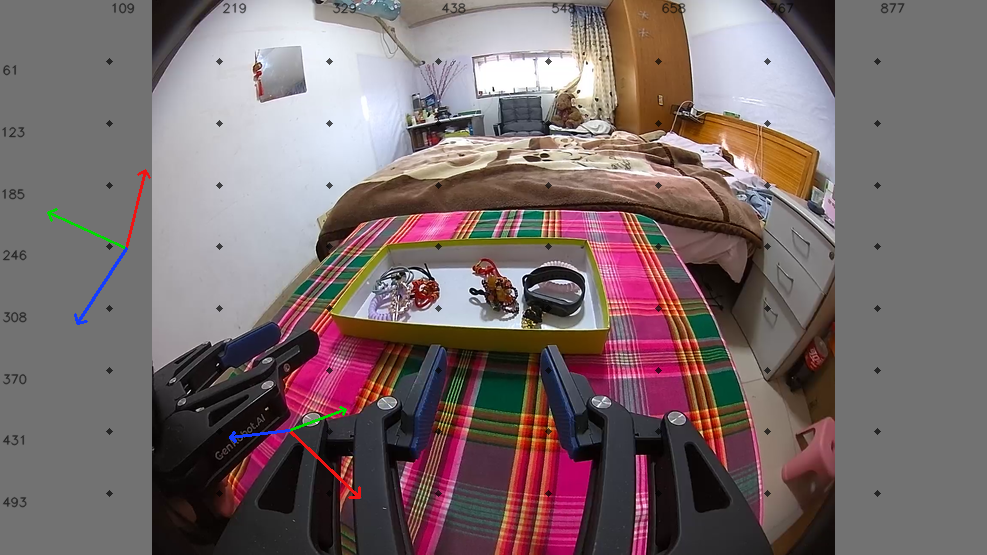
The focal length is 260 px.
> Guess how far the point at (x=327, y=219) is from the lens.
869mm
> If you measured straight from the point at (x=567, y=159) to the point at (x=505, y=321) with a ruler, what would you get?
1005mm
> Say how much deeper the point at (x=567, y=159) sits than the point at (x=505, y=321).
751mm
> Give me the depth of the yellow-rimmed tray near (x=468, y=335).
222mm
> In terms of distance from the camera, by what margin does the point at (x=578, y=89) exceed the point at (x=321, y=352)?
1861mm
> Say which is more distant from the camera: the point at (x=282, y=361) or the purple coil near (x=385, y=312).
the purple coil near (x=385, y=312)
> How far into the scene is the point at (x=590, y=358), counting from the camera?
214mm
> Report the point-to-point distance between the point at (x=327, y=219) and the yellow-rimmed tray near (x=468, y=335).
952mm
